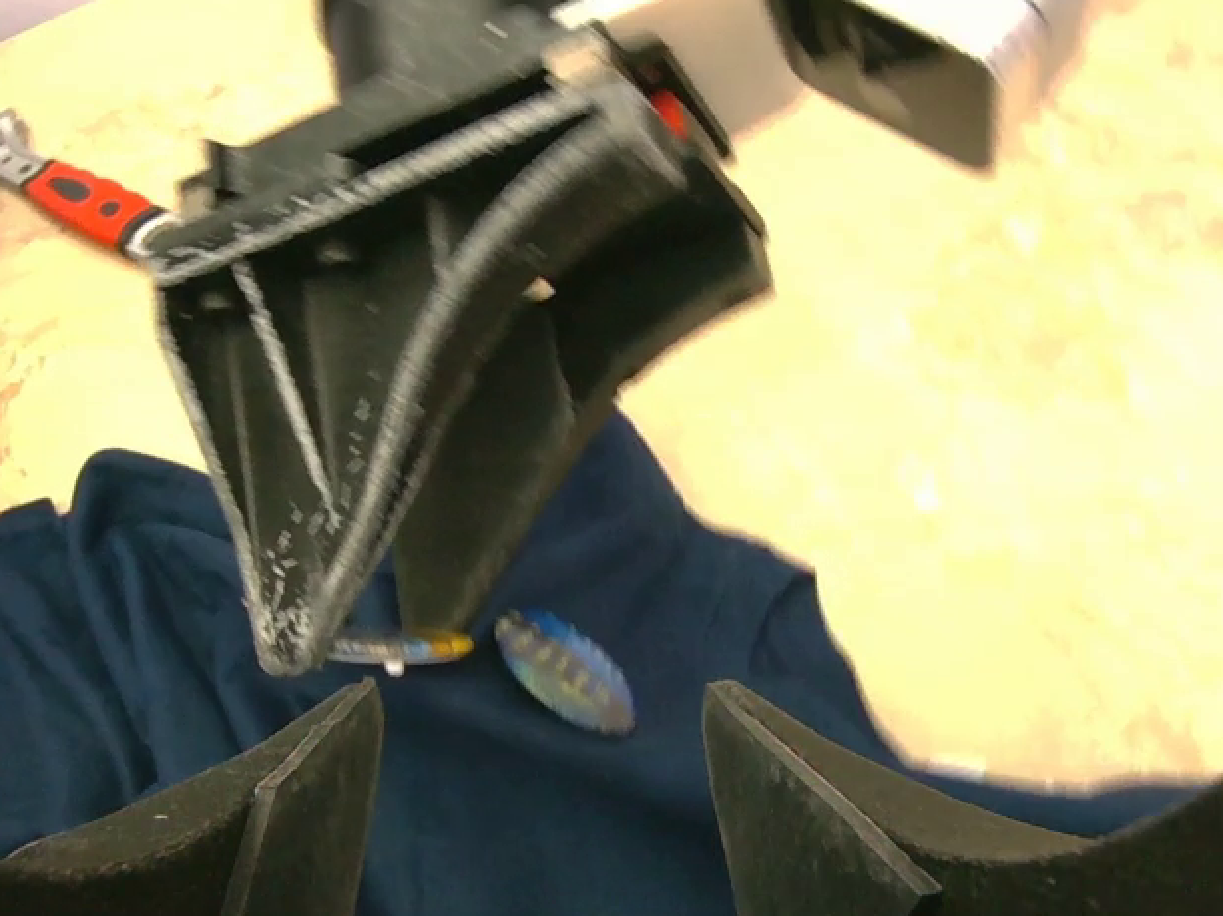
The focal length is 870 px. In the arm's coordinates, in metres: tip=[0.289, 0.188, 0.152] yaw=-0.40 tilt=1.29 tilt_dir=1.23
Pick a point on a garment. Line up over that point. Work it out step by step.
Garment: at (44, 640)
Going straight down, the gripper lands at: (634, 828)
Gap right in the picture ≈ -0.210 m
Gap up in the picture ≈ 0.071 m
Picture right, in the arm's axes = (cos(yaw), sin(yaw)) = (cos(-0.40), sin(-0.40)) = (0.921, -0.389)
Picture up, in the arm's axes = (-sin(yaw), cos(yaw)) = (0.389, 0.921)
Move = gap right · picture right + gap up · picture up = -0.210 · (0.921, -0.389) + 0.071 · (0.389, 0.921) = (-0.166, 0.147) m
New position = tip + move = (0.289, 0.188) + (-0.166, 0.147) = (0.123, 0.335) m
Distance to move = √((-0.166)² + 0.147²) = 0.222 m
Lined up already (within 0.02 m)? 0.222 ≥ 0.02, so no
